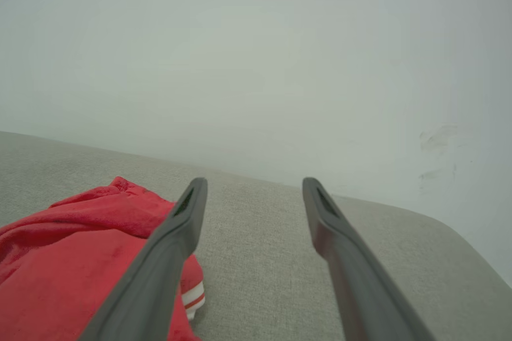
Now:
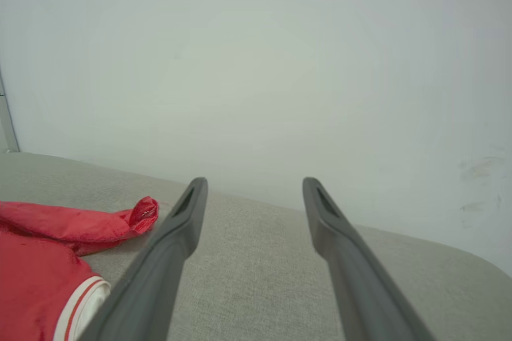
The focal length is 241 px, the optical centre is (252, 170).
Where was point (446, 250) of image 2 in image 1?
[402, 214]
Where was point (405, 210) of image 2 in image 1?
[368, 180]
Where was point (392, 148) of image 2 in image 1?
[357, 119]
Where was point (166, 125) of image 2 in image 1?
[130, 96]
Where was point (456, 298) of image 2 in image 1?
[407, 254]
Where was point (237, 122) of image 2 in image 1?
[204, 93]
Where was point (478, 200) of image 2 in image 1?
[435, 169]
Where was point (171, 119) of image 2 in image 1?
[134, 91]
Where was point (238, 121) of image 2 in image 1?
[205, 92]
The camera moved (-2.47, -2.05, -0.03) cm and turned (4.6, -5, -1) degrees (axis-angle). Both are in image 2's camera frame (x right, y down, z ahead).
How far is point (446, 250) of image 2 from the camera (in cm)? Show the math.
Match in image 1: (402, 214)
Lens distortion: too large to triangulate
Depth ≈ 41.3 cm
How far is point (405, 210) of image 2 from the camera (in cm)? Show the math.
Match in image 1: (368, 180)
Lens distortion: small
Corrected for the turn = (368, 180) rotated by (-4.6, 5, 1) degrees = (396, 203)
Disparity in x = 396 - 405 = -9 px, too small to triangulate
Depth ≈ 58.7 cm
